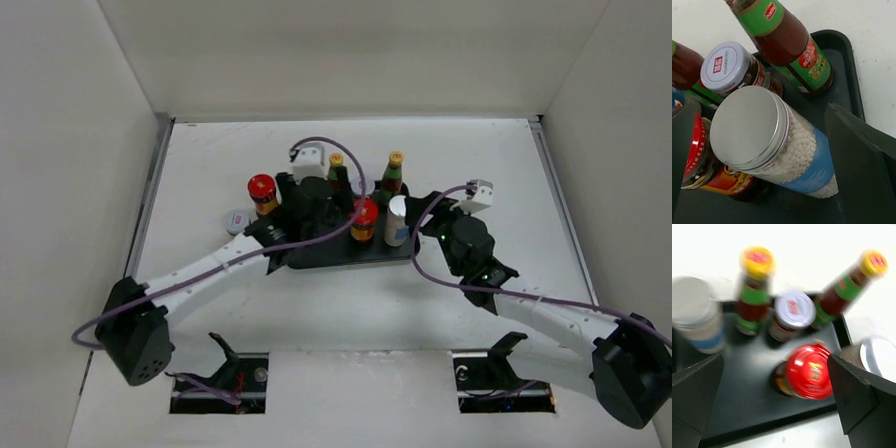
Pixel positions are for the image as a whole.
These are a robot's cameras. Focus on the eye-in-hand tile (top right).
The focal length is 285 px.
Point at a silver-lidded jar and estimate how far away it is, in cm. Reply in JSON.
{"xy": [781, 151], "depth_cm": 18.4}
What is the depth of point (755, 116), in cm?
18.8
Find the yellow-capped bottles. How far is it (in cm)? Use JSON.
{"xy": [774, 29], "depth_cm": 25.1}
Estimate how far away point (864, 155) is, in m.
0.087
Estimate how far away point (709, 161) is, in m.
0.235
